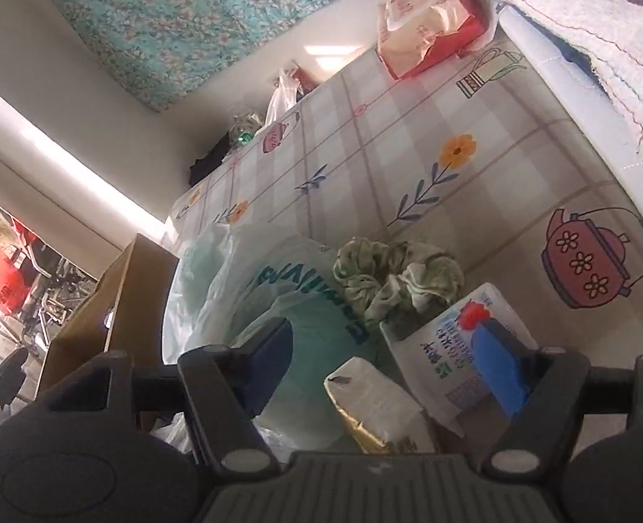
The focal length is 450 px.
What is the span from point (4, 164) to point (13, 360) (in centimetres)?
97.4

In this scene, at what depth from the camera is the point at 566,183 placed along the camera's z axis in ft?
0.843

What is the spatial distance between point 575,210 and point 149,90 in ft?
7.198

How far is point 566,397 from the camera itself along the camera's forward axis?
6.9 centimetres

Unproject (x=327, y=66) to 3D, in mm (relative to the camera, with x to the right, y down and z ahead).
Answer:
(14, -872, 1937)

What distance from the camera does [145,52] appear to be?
1.879m

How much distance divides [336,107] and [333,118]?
2.4 centimetres

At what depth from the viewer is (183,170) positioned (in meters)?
2.120

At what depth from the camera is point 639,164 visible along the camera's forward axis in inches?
7.88

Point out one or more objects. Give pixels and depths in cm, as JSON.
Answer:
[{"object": "gold pack", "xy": [374, 398], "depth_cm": 20.0}]

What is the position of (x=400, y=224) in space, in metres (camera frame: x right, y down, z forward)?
(0.062, -0.029, 0.356)

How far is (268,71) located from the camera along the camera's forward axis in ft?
6.416

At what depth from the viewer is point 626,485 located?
1.77 inches

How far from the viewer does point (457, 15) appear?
38.8cm

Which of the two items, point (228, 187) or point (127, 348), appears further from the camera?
point (228, 187)

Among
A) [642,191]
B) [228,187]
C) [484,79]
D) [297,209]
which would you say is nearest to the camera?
[642,191]

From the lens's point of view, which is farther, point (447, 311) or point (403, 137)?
point (403, 137)

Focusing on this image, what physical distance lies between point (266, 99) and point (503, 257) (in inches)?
78.04
